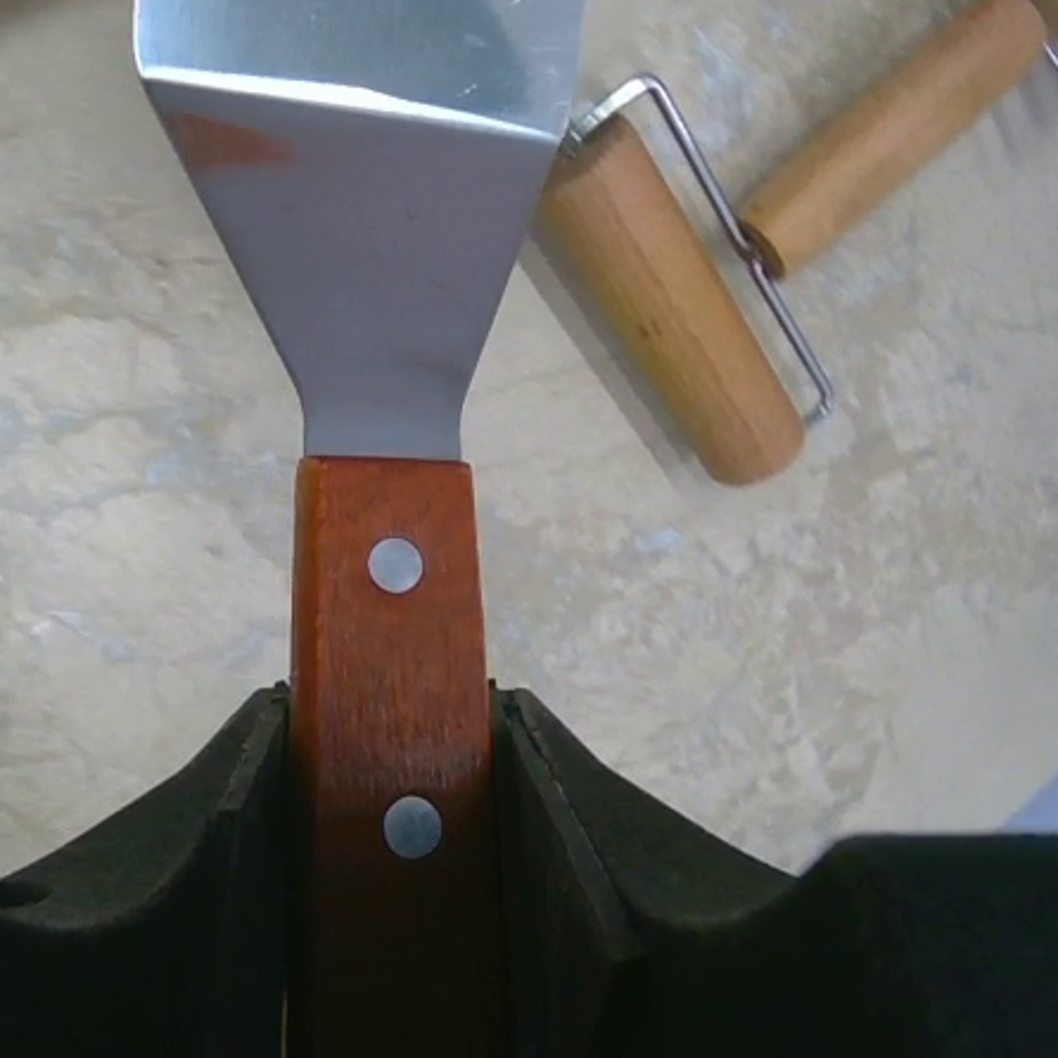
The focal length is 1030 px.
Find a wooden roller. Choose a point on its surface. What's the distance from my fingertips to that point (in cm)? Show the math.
Where the fingertips would meet: at (397, 685), depth ≈ 14.8 cm
Wooden roller: at (610, 217), depth ≈ 23.7 cm
Ahead = object depth − fingertip depth = 23.7 − 14.8 = 8.9 cm
Right of the fingertips ≈ 4.8 cm
Down from the fingertips ≈ -9.2 cm
Straight-line distance = √(ahead² + right² + down²) = √(8.9² + 4.8² + (-9.2)²) = 13.7 cm
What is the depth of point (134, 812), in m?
0.092
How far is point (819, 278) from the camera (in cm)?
30.0
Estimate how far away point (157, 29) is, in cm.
15.3
